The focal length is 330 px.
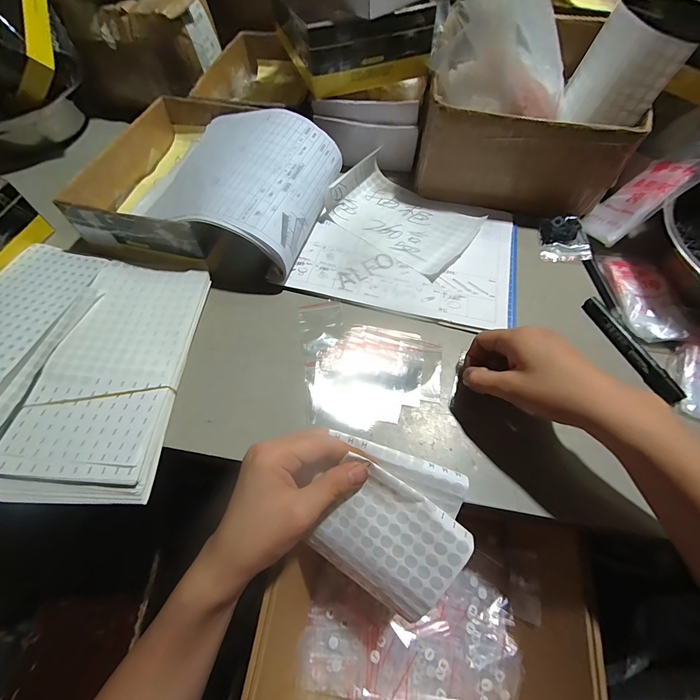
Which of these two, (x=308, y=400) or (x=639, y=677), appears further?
(x=639, y=677)

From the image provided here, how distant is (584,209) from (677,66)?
15.3 cm

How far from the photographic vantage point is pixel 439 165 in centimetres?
45.8

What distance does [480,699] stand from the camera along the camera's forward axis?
33.2cm

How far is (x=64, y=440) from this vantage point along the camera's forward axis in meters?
0.302

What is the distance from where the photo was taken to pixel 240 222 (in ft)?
1.158

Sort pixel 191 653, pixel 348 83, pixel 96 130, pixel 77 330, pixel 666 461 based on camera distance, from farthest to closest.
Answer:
pixel 96 130, pixel 348 83, pixel 77 330, pixel 191 653, pixel 666 461

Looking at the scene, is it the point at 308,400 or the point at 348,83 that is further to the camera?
the point at 348,83

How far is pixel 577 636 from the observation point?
0.303 m

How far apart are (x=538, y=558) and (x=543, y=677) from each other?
9.8 cm

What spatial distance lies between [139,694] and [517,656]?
1.142 feet

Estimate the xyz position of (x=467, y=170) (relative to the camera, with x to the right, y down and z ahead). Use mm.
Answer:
(162, -247, 457)

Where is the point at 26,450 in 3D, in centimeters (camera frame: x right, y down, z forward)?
(-28.6, 8.9, 29.5)

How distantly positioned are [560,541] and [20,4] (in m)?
0.924

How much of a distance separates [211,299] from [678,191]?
0.566m

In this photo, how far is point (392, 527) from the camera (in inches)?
10.82

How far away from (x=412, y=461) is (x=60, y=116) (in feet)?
2.423

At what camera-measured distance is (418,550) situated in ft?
0.885

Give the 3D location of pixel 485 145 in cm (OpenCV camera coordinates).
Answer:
(17.1, -25.8, 42.0)

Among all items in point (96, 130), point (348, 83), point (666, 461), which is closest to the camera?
point (666, 461)

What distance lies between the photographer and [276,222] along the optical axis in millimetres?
369

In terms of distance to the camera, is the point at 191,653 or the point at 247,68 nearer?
the point at 191,653

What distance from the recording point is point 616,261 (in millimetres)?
425
